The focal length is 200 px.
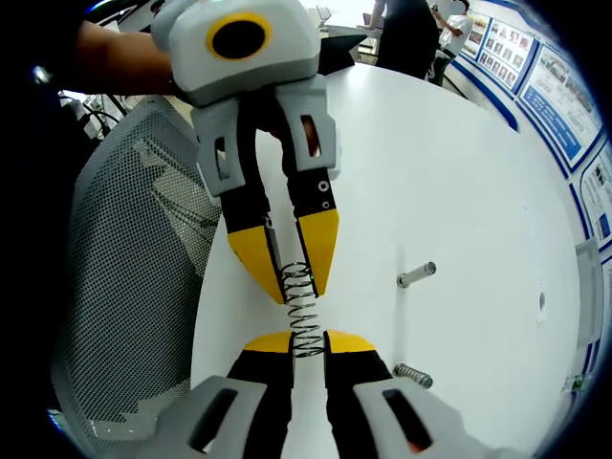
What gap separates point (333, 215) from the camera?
0.339 feet

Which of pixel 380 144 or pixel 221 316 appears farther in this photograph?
pixel 380 144

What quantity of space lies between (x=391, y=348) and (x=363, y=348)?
5.18 inches

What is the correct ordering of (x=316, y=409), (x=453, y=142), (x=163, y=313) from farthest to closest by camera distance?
(x=453, y=142) → (x=163, y=313) → (x=316, y=409)

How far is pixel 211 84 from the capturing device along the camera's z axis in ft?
0.242

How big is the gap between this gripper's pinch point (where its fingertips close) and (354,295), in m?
0.083

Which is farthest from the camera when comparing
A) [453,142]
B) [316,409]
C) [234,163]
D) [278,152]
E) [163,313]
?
[453,142]

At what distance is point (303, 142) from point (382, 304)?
0.566 ft

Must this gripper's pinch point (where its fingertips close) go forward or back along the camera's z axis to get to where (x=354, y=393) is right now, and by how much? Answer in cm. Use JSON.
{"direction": "back", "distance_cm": 7.7}

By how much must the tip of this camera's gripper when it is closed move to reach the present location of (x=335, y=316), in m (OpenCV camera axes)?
(0.021, 0.018, 0.063)

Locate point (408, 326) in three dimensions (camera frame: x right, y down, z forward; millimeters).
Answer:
(106, 97, 183)

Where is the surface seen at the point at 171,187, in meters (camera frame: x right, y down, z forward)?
(-0.161, -0.057, 0.191)

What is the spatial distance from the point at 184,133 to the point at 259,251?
18.9cm

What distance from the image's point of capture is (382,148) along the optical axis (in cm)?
27.9

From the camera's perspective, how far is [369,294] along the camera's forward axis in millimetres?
197

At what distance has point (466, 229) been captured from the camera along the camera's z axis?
22.9 centimetres

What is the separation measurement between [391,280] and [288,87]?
0.657 ft

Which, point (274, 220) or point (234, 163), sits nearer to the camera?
point (234, 163)

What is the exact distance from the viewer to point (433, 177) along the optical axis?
26.1 cm

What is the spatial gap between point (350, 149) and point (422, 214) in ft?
0.454

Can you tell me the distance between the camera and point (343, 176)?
0.835 ft

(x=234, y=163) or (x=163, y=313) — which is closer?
(x=234, y=163)

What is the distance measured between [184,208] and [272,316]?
163 millimetres

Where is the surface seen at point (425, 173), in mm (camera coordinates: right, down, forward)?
(177, -96, 263)

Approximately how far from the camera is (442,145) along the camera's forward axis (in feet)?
0.969

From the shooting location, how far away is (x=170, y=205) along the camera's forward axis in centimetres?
19.3

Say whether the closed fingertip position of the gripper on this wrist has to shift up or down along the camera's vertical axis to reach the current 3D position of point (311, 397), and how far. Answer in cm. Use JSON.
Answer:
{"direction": "down", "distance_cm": 9.9}
